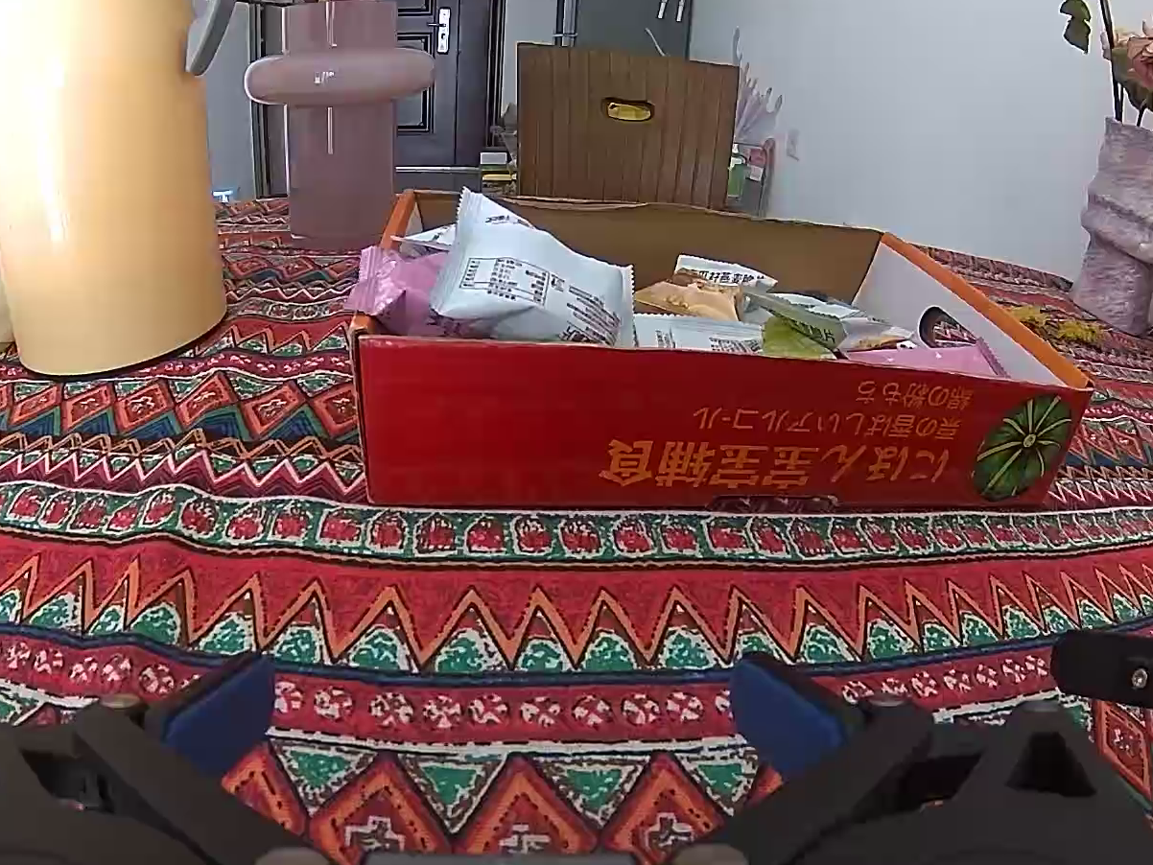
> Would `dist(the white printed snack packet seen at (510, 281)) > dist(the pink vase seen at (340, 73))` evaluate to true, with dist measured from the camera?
No.
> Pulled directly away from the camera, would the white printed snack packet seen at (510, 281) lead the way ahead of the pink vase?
No.
